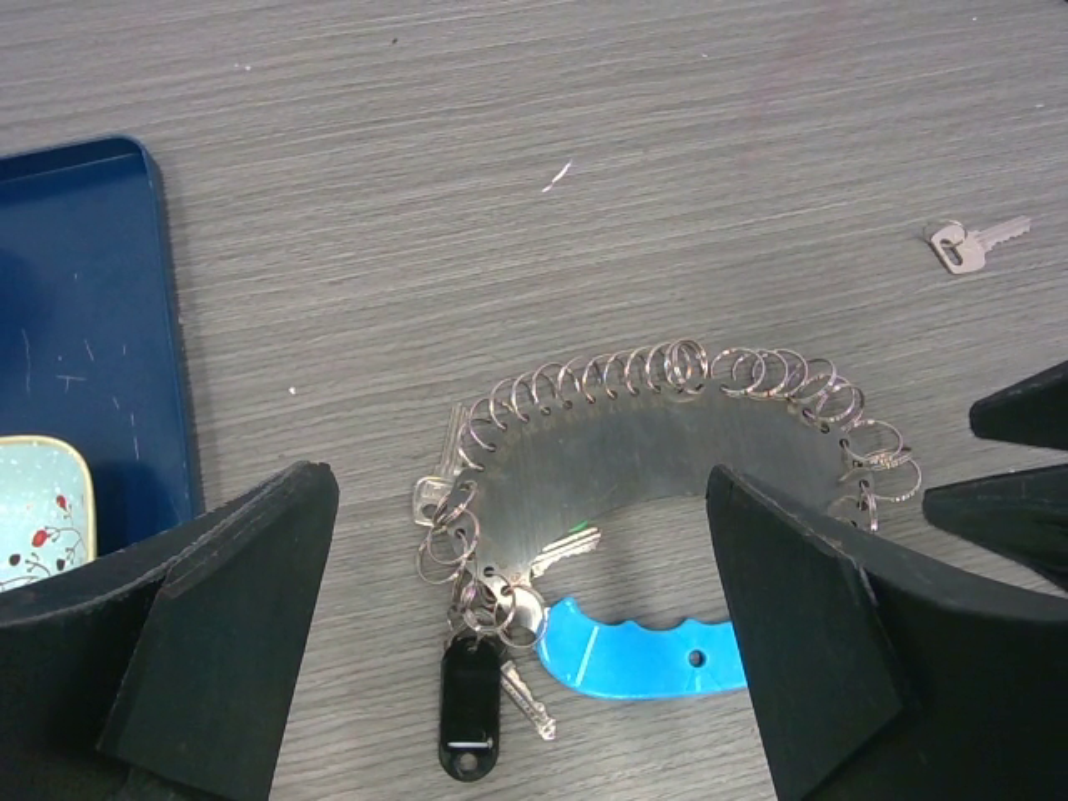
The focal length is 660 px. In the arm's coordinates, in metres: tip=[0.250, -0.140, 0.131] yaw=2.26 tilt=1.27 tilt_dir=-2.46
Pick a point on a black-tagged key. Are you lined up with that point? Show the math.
Black-tagged key: pixel (469, 735)
Spot straight below the gripper: (520, 563)
Offset right in the picture: about -0.018 m
Offset up in the picture: about -0.060 m
Picture right, in the arm's axes = (cos(yaw), sin(yaw)) = (cos(2.26), sin(2.26)) = (-0.636, 0.772)
Picture up, in the arm's axes = (-sin(yaw), cos(yaw)) = (-0.772, -0.636)
Move = offset right * picture right + offset up * picture up = -0.018 * (-0.636, 0.772) + (-0.060) * (-0.772, -0.636) = (0.058, 0.024) m
Goal = tip + move = (0.250, -0.140) + (0.058, 0.024) = (0.308, -0.116) m
Distance to move = sqrt(0.058^2 + 0.024^2) = 0.063 m
Lined up (within 0.02 m)? 0.063 >= 0.02, so no
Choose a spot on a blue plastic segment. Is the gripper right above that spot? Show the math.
Blue plastic segment: pixel (624, 659)
Spot straight below the gripper: (520, 563)
Offset right in the picture: about 0.038 m
Offset up in the picture: about -0.036 m
Picture right, in the arm's axes = (cos(yaw), sin(yaw)) = (cos(2.26), sin(2.26)) = (-0.636, 0.772)
Picture up, in the arm's axes = (-sin(yaw), cos(yaw)) = (-0.772, -0.636)
Move = offset right * picture right + offset up * picture up = 0.038 * (-0.636, 0.772) + (-0.036) * (-0.772, -0.636) = (0.004, 0.052) m
Goal = tip + move = (0.250, -0.140) + (0.004, 0.052) = (0.254, -0.088) m
Distance to move = sqrt(0.004^2 + 0.052^2) = 0.052 m
Lined up (within 0.02 m)? 0.052 >= 0.02, so no
